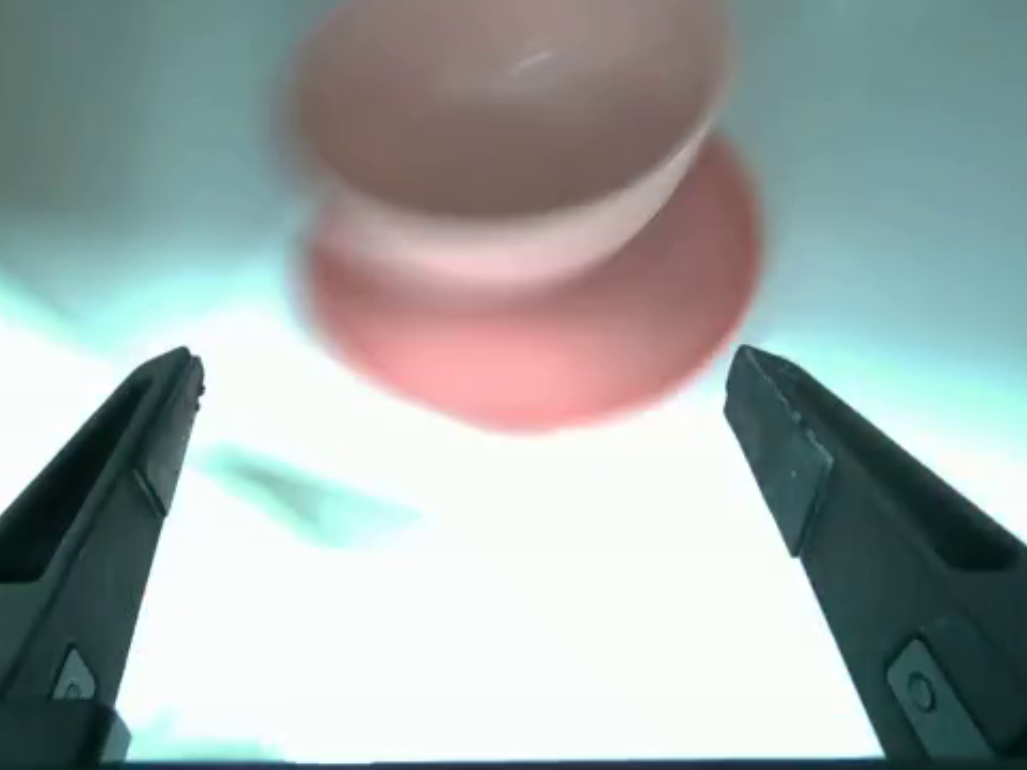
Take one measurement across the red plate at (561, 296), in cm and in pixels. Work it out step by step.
Real size ≈ 16.4 cm
Opposite edges: (325, 337), (757, 263)
Size in pixels = √((757 − 325)² + (337 − 263)²) = 438 px
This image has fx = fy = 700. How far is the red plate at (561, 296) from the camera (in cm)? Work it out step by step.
Distance = focal length × real size ÷ size in pixels = 700 × 16.4 ÷ 438 = 26.2 cm
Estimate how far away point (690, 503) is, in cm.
23.1
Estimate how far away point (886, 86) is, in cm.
28.2
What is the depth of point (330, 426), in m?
0.27
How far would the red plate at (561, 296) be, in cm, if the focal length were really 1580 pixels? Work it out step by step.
Distance = focal length × real size ÷ size in pixels = 1580 × 16.4 ÷ 438 = 59.2 cm
